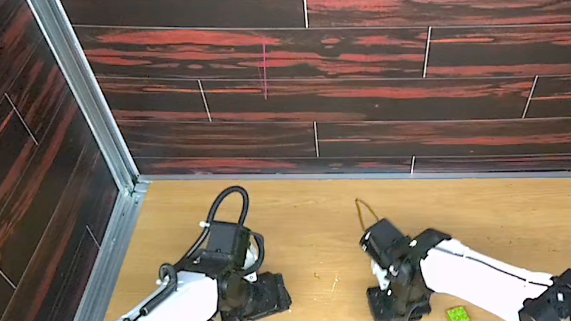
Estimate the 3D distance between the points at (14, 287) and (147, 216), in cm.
35.1
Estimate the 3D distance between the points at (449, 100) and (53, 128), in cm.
77.0
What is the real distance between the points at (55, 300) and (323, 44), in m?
0.702
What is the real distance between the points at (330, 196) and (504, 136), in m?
0.413
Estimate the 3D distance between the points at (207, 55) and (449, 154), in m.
0.573
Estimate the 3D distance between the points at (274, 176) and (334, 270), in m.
0.309
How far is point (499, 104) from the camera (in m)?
1.081
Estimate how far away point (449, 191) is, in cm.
121.6
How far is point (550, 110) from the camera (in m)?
1.096
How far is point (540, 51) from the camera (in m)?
0.992
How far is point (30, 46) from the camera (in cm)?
90.6
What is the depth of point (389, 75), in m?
1.022
